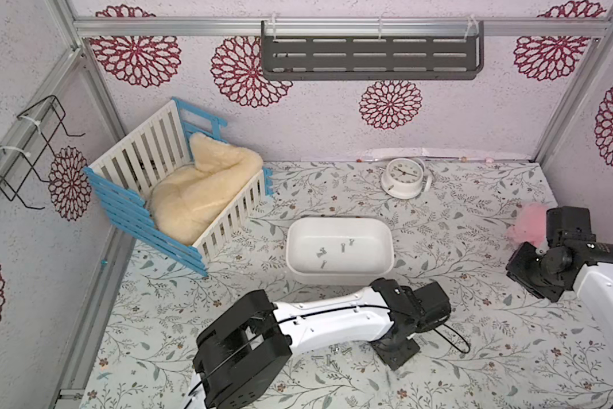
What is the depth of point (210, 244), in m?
0.99
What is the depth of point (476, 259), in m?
1.04
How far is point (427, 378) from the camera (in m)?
0.86
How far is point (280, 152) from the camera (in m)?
1.25
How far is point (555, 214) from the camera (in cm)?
69.5
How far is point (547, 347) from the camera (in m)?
0.90
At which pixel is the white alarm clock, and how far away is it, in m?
(404, 177), 1.153 m
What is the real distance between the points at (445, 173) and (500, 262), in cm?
30.6
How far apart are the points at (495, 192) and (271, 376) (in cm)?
89.9
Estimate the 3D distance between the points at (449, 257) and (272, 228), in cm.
44.5
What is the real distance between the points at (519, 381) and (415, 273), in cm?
30.2
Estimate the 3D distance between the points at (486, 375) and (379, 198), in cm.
50.1
